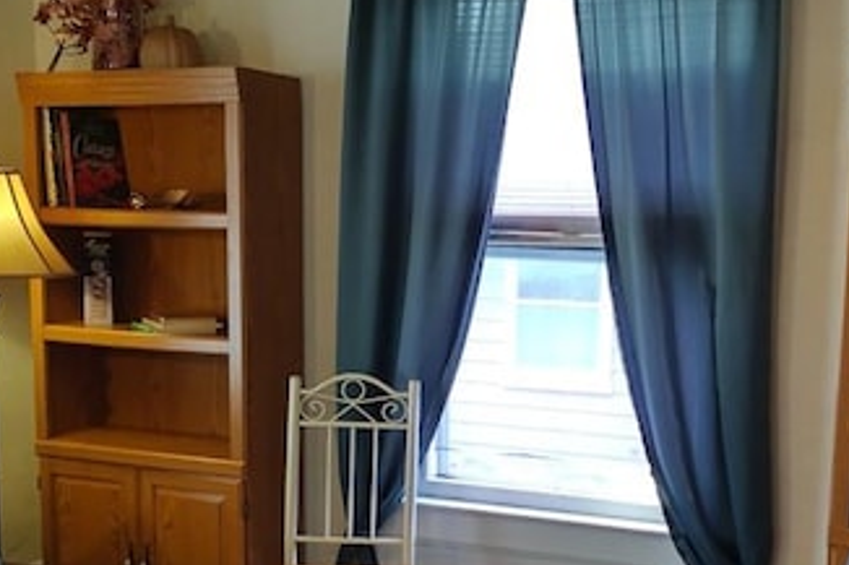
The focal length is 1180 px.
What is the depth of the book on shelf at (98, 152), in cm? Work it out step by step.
Edges: (85, 108), (100, 208)
True size ≈ 30.5 cm
Size in the image = √((100 - 85)² + (208 - 108)²) = 101 px
Distance = focal length · true size / size in the image = 1180 · 30.5 / 101 = 356.3 cm
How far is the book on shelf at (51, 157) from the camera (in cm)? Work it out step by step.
Edges: (46, 107), (53, 208)
True size ≈ 30.2 cm
Size in the image = √((53 - 46)² + (208 - 107)²) = 101 px
Distance = focal length · true size / size in the image = 1180 · 30.2 / 101 = 352.8 cm
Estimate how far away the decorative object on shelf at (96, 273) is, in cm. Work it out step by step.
Edges: (97, 232), (97, 326)
True size ≈ 29.1 cm
Size in the image = 326 - 232 = 94 px
Distance = focal length · true size / size in the image = 1180 · 29.1 / 94 = 365.3 cm
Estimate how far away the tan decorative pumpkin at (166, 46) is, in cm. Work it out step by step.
Edges: (138, 51), (202, 51)
True size ≈ 18.6 cm
Size in the image = 202 - 138 = 64 px
Distance = focal length · true size / size in the image = 1180 · 18.6 / 64 = 342.9 cm
